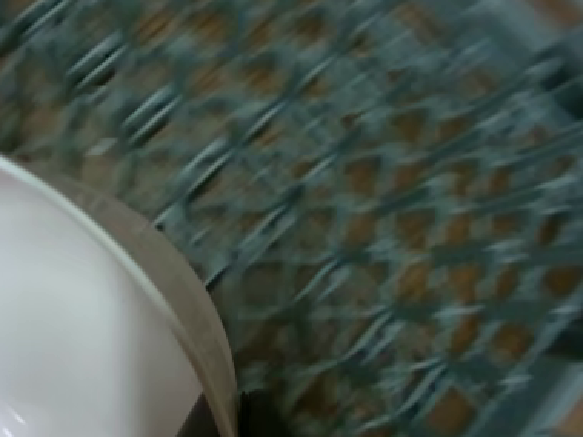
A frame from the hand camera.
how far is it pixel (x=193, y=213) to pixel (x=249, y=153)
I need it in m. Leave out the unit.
0.06
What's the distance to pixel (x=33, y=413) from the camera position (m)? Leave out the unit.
0.12
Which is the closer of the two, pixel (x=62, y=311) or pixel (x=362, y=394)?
pixel (x=62, y=311)
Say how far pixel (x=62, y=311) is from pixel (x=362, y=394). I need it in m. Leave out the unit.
0.26
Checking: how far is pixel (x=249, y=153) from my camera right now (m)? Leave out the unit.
0.36
